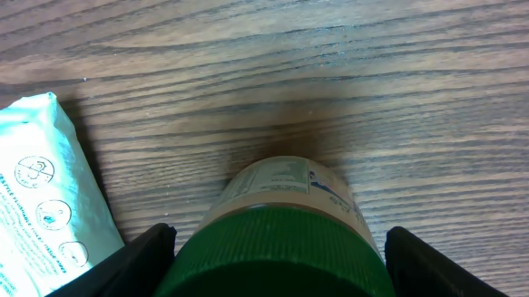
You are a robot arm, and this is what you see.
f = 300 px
Prompt: Let me know the depth of the green-lidded jar. Measure in centimetres. Leave out the unit.
Response: 6.5

Prompt: fingertips to the pale green packet under 20 centimetres?
Response: yes

Prompt: Sideways distance, fingertips to the green-lidded jar, in centimetres?
Response: left: 0.1

